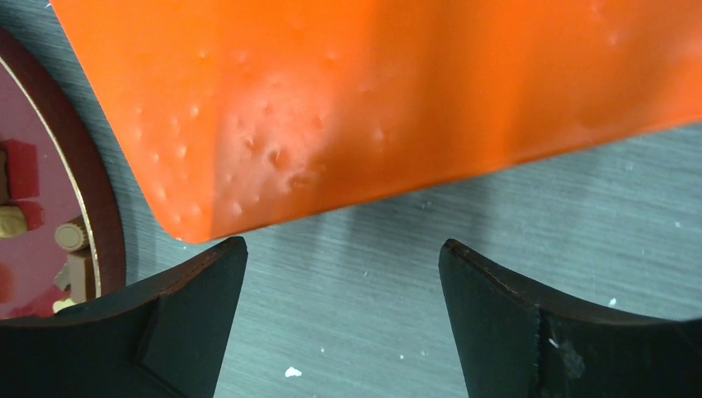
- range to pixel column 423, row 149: 9.9 cm
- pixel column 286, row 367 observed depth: 21.3 cm
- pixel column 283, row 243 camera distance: 19.2 cm
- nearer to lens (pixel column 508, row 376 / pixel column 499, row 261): pixel column 508, row 376
